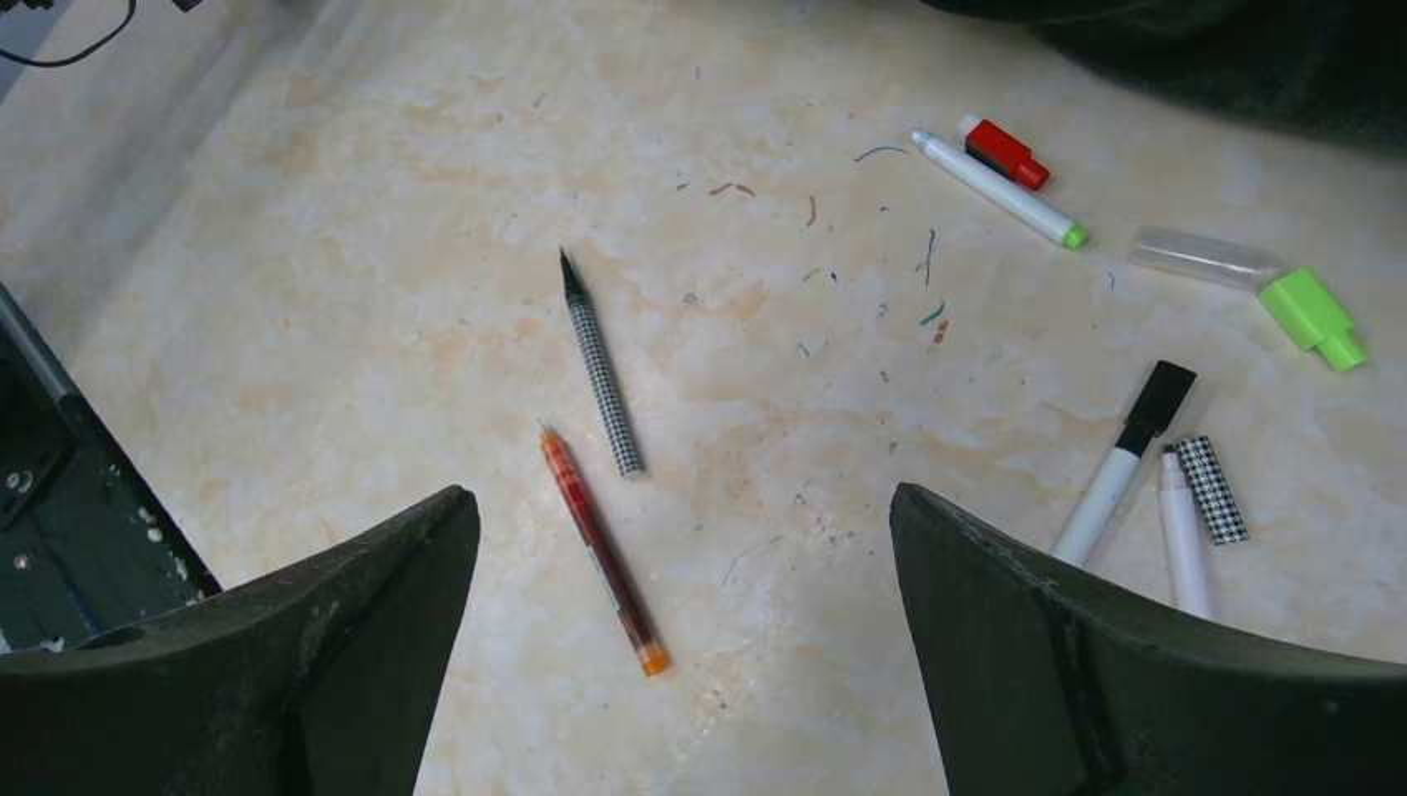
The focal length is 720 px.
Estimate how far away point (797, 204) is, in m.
0.316
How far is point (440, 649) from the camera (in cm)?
12.6
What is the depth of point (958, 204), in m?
0.290
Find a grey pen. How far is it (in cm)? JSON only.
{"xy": [583, 322], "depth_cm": 33.0}
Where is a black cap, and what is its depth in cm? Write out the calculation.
Pixel: (1170, 382)
Edge pixels: (1130, 452), (1178, 367)
Apparent size = sqrt((1178 - 1130)**2 + (452 - 367)**2) = 98 px
Physical size ~ 3.2 cm
Depth = focal length * physical size / apparent size = 720 * 3.2 / 98 = 23.5 cm
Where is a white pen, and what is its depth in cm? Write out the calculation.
Pixel: (959, 165)
Edge pixels: (911, 134), (1082, 243)
Apparent size = sqrt((1082 - 911)**2 + (243 - 134)**2) = 203 px
Physical size ~ 8.2 cm
Depth = focal length * physical size / apparent size = 720 * 8.2 / 203 = 29.1 cm
